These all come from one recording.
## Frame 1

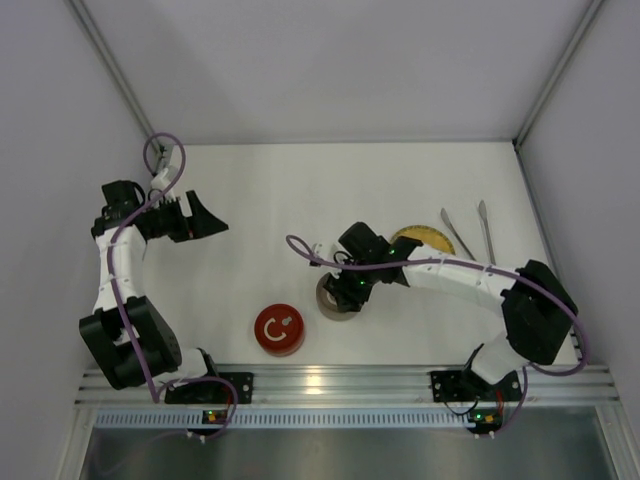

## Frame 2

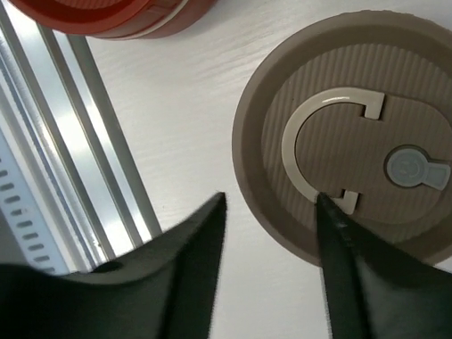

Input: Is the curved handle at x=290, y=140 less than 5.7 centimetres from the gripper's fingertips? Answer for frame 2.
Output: Yes.
